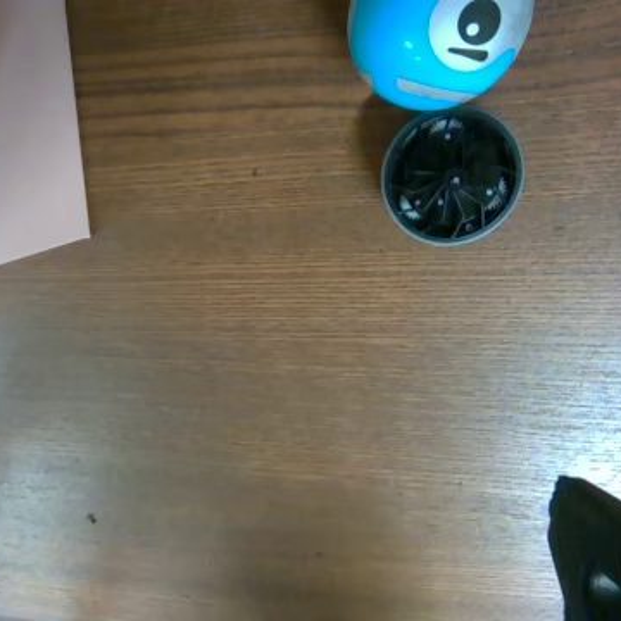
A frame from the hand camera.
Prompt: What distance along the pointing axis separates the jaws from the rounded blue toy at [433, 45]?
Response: 120 millimeters

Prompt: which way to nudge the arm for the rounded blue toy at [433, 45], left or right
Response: Right

